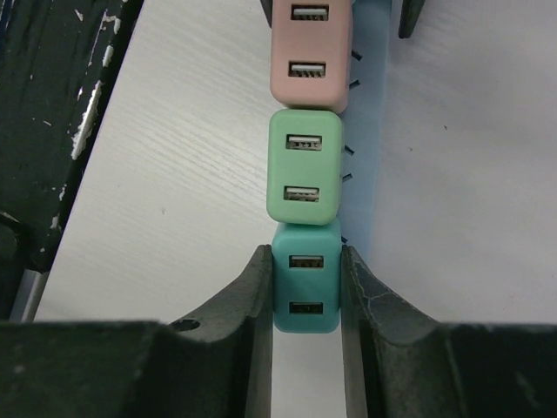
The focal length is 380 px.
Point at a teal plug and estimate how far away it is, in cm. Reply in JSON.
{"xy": [305, 244], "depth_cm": 13.4}
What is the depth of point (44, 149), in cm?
21.5
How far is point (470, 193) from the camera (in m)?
0.199
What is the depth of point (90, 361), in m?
0.032
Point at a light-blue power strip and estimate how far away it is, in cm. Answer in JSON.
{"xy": [370, 26], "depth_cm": 18.8}
